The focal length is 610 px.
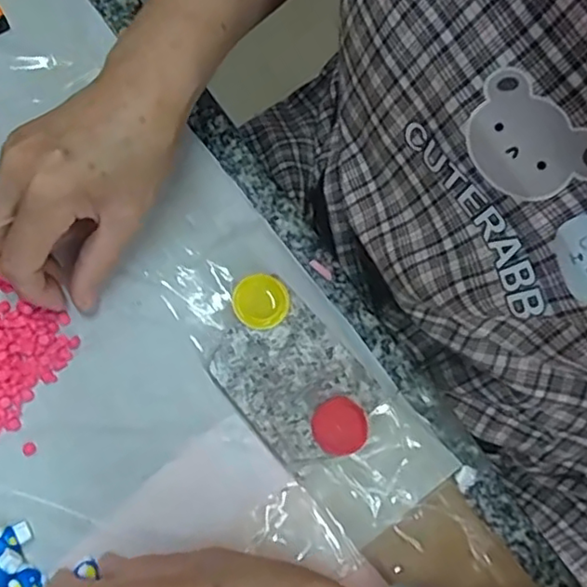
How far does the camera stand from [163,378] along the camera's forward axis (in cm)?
32.2

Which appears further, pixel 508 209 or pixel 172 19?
pixel 172 19

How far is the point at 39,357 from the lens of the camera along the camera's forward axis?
1.024 ft

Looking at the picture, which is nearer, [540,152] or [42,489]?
[540,152]

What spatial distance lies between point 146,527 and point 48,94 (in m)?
0.26

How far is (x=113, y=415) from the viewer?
1.028 ft

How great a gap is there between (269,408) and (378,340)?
7.8cm

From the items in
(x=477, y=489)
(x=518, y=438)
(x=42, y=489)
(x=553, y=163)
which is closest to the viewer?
(x=553, y=163)

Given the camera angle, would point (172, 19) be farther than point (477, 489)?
No

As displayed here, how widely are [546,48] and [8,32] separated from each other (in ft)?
1.04

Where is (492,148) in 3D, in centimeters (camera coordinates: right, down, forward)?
(7.8, -5.8, 24.7)

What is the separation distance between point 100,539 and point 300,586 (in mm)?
108

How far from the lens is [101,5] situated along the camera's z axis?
1.284ft

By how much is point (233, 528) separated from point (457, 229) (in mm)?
176

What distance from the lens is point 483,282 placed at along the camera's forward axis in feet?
0.86

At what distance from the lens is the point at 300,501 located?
31.0 cm

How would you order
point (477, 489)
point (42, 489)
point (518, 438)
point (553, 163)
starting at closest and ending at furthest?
point (553, 163)
point (42, 489)
point (477, 489)
point (518, 438)

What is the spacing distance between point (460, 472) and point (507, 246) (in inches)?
4.99

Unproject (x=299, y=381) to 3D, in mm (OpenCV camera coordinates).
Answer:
(2, 43, 308)

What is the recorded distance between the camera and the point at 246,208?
355 mm

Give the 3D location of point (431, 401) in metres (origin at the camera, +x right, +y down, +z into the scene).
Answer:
(0.071, 0.056, 0.336)

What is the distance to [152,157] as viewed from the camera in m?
0.29

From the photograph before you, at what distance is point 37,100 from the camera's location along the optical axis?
1.176 feet
